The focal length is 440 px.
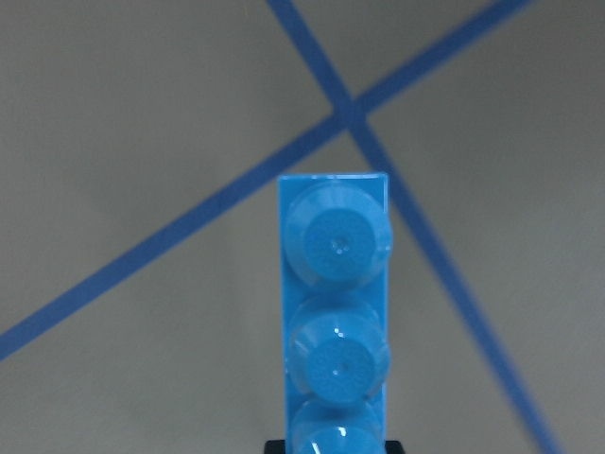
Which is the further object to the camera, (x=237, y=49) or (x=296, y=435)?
(x=237, y=49)

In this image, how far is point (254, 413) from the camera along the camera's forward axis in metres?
0.216

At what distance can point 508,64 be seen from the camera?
0.718ft

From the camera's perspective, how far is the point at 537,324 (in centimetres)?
22.9

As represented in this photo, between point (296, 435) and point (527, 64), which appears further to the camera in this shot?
point (527, 64)

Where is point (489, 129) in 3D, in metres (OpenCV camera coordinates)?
(0.093, -0.050, 0.220)

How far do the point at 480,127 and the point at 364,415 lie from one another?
0.156 metres

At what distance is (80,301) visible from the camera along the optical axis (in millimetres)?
210

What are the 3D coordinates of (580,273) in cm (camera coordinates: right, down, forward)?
(14.5, 2.3, 22.9)

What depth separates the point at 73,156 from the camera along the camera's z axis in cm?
20.6

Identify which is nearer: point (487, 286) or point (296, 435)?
point (296, 435)

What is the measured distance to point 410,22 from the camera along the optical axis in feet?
0.704

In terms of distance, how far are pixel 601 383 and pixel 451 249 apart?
0.368 feet

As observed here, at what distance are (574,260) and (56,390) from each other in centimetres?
26.8

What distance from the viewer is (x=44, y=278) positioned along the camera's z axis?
208mm

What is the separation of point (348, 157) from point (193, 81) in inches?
3.23

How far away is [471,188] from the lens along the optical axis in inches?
8.68

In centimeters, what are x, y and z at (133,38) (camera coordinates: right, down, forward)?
(-7.9, -8.9, 20.5)

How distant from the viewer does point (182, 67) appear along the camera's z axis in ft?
0.679

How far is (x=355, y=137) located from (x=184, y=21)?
9.7 cm

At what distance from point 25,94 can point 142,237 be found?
0.278 feet
